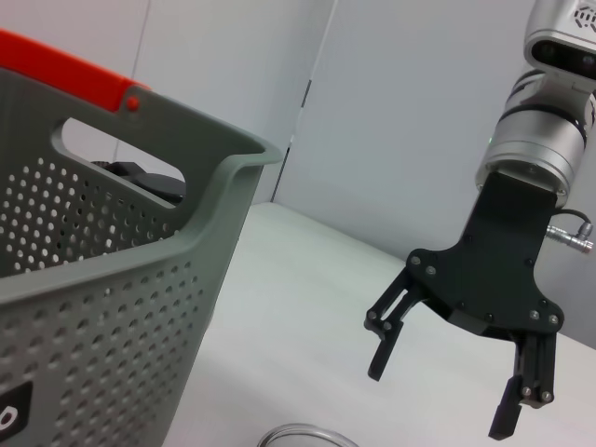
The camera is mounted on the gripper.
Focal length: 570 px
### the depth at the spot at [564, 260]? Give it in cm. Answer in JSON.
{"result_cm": 83.0}

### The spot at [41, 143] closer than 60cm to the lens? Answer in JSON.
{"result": true}

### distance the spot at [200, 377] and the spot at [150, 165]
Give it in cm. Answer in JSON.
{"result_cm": 28.1}

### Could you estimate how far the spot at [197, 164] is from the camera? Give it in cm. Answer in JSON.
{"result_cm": 34.3}

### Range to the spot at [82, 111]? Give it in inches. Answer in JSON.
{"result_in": 14.7}

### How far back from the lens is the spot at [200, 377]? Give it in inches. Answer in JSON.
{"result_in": 16.5}

